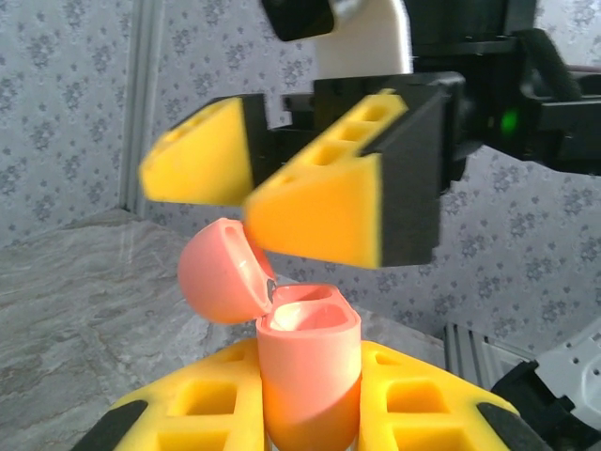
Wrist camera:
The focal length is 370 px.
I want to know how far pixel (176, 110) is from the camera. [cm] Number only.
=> 77.2
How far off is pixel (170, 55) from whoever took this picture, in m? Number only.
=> 0.740
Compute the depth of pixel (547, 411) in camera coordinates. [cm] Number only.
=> 32.8
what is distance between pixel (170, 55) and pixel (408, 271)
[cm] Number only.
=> 64.1
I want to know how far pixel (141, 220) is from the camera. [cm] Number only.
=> 77.2
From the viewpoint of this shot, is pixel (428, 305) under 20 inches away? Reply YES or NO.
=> NO
